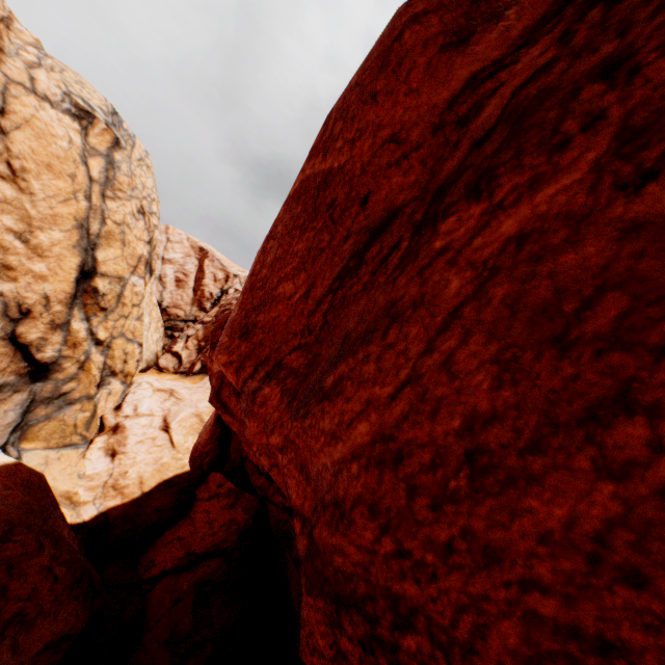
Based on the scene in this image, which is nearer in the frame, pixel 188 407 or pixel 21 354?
pixel 21 354

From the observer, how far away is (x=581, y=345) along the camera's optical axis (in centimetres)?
148

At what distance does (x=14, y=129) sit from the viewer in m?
13.2

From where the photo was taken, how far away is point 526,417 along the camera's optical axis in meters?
1.50

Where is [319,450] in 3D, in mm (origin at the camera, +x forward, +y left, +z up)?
(2424, 95, -860)

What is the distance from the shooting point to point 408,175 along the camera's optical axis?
270 centimetres

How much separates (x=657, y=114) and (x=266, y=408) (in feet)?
11.5

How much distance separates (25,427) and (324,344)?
65.7ft

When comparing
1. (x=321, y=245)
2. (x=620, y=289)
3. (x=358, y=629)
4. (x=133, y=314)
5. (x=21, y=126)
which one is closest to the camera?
(x=620, y=289)

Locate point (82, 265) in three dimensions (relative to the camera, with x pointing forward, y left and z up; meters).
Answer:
(16.88, 12.68, 3.40)

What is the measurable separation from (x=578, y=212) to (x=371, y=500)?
1.88 metres

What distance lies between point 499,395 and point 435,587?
97 centimetres

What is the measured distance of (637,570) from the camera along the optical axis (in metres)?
1.18

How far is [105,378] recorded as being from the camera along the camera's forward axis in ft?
62.6

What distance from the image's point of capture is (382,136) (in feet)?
9.22

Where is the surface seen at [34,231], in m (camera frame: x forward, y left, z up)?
(14.50, 12.98, 4.42)

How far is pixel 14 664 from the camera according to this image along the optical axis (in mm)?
4297

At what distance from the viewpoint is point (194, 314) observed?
35.2m

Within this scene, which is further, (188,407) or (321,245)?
(188,407)

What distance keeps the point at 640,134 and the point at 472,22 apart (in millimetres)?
1762

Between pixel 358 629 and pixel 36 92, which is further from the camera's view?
pixel 36 92

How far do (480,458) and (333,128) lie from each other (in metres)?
3.16

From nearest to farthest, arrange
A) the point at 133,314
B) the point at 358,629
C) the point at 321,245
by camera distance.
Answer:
the point at 358,629
the point at 321,245
the point at 133,314
